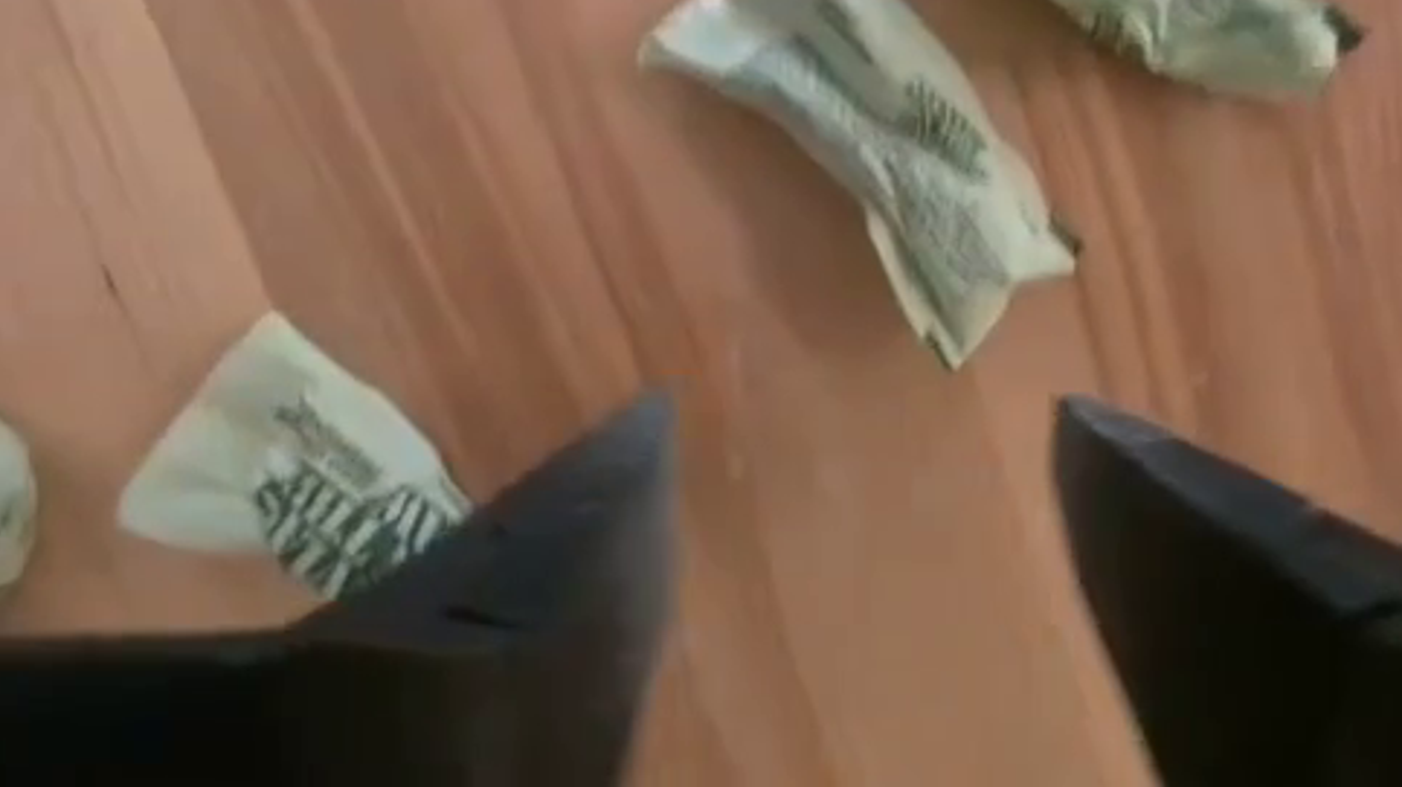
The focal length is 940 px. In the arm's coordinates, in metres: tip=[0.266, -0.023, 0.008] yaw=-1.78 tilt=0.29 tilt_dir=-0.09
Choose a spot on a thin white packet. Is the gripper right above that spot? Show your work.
Thin white packet: pixel (802, 36)
Going straight down, the gripper lands at: (874, 389)
Error right in the picture ≈ -0.010 m
Error up in the picture ≈ 0.047 m
Picture right, in the arm's axes = (cos(yaw), sin(yaw)) = (cos(-1.78), sin(-1.78)) = (-0.208, -0.978)
Picture up, in the arm's axes = (-sin(yaw), cos(yaw)) = (0.978, -0.208)
Move = error right * picture right + error up * picture up = -0.010 * (-0.208, -0.978) + 0.047 * (0.978, -0.208) = (0.048, 0.000) m
Target = tip + move = (0.266, -0.023) + (0.048, 0.000) = (0.314, -0.023) m
Length of the move = sqrt(0.048^2 + 0.000^2) = 0.048 m
Lined up (within 0.02 m)? 0.048 >= 0.02, so no
